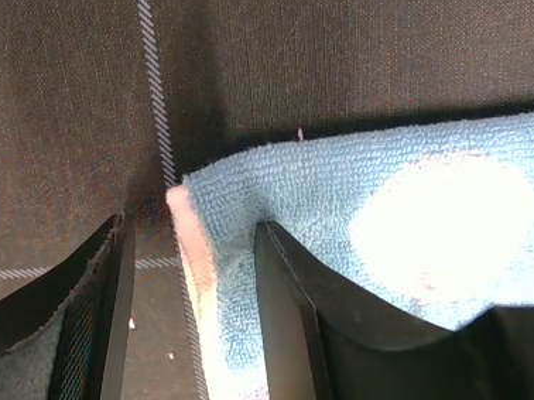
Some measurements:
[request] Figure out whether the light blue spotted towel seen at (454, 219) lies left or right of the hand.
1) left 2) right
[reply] 2) right
